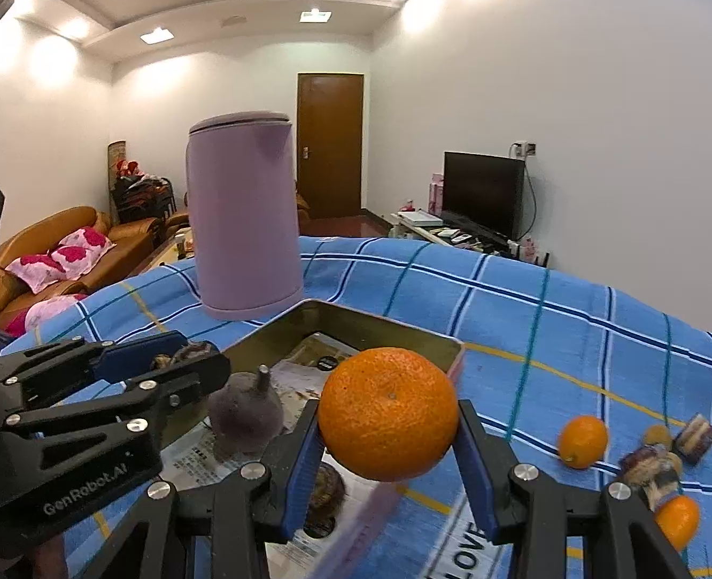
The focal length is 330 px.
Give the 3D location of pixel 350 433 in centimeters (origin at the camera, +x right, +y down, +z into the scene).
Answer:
(-0.2, 4.2, 8.9)

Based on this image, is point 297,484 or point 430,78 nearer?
point 297,484

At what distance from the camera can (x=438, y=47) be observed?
84.54 inches

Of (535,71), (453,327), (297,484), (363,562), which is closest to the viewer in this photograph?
(297,484)

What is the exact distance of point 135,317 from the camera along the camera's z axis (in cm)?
34.6

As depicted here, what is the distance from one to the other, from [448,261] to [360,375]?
0.968ft

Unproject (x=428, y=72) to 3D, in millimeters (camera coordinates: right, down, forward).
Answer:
(572, -1920, 2373)

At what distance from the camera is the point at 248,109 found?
142.34 inches

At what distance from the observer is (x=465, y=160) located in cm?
186.1

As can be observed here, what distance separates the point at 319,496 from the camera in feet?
0.47

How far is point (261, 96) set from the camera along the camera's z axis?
359.0 centimetres

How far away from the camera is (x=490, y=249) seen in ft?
5.22

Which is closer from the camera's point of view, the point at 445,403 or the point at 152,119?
the point at 445,403

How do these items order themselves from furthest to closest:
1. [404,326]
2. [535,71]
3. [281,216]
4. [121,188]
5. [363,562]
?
[121,188]
[535,71]
[281,216]
[404,326]
[363,562]

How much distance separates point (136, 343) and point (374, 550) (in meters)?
0.16

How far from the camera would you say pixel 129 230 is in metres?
2.72

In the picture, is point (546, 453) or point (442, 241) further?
point (442, 241)

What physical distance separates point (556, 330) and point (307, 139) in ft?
14.06

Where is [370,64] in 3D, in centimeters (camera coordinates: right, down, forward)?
(11.0, -308.7, 372.4)

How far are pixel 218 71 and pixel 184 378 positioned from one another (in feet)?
15.20

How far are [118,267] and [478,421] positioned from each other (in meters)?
2.76

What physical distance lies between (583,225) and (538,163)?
0.44 meters

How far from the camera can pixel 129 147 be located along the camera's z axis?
328.5 cm
